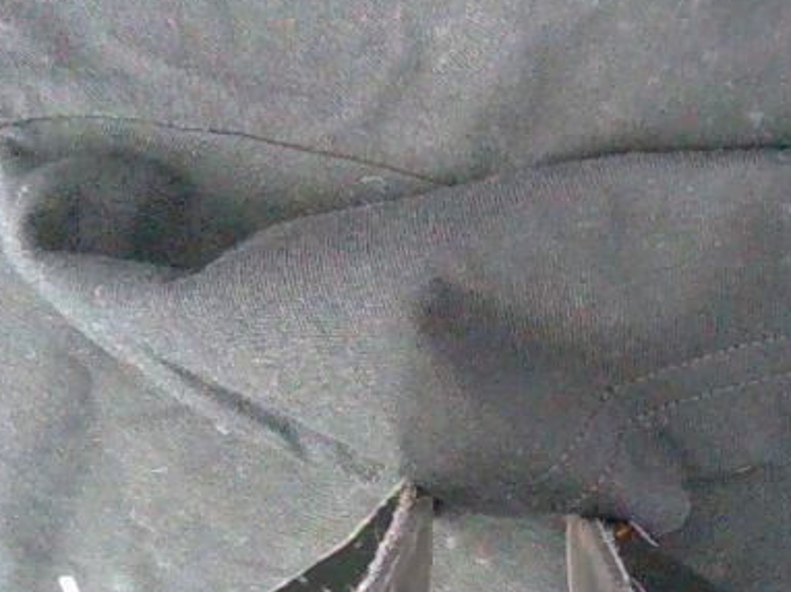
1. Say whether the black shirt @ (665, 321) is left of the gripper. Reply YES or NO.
NO.
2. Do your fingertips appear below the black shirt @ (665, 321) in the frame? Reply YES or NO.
YES.
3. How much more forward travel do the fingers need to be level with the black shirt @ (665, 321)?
0.8 cm.
